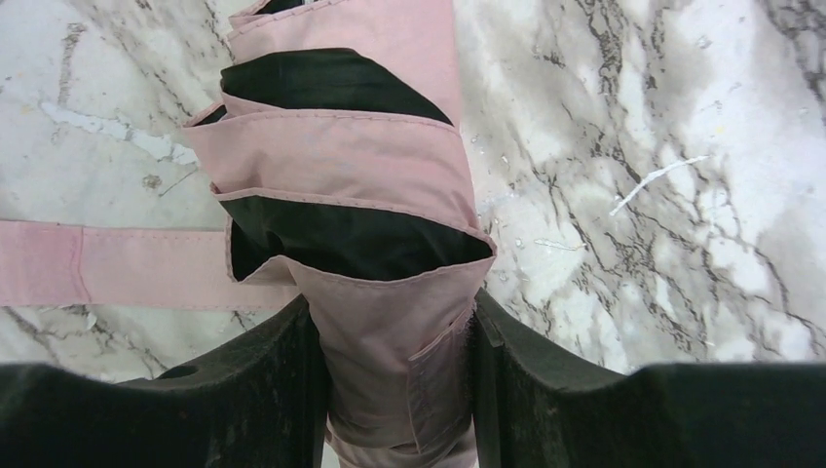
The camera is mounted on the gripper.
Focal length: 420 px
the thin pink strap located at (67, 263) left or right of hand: left
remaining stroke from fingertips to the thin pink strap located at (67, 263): 0.006 m
